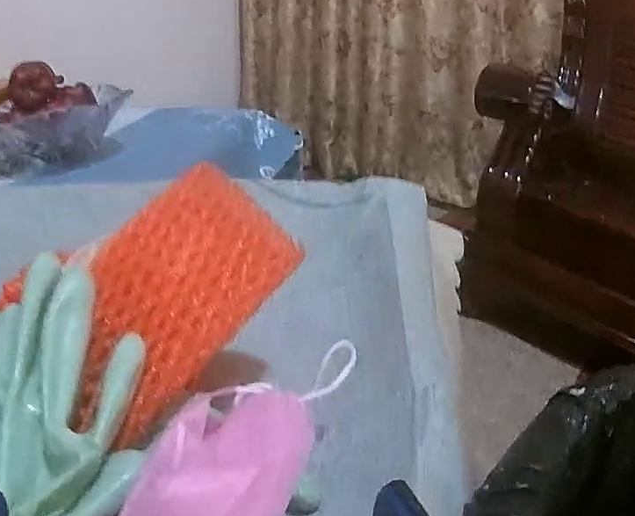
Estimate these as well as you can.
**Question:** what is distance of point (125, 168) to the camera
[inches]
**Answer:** 25.6

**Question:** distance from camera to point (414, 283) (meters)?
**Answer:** 0.318

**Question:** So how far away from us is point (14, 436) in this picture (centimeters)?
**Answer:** 15.1

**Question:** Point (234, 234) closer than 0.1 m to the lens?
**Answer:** no

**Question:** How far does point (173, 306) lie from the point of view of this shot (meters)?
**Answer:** 0.202

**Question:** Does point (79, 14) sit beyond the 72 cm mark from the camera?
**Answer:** yes

